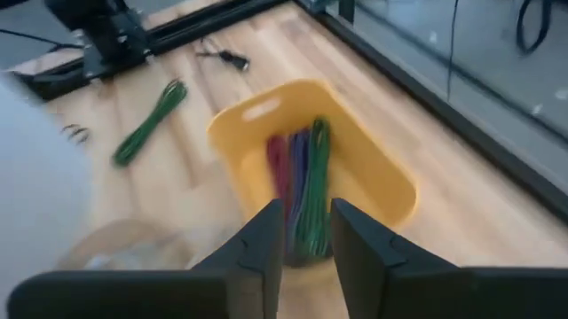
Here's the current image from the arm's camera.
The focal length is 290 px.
[INFO] the yellow tray at x=373, y=177 distance to camera: 29.3 centimetres
[INFO] estimated depth of pixel x=558, y=183: 28.9 centimetres
[INFO] pixel x=301, y=160 range from camera: 32.8 centimetres
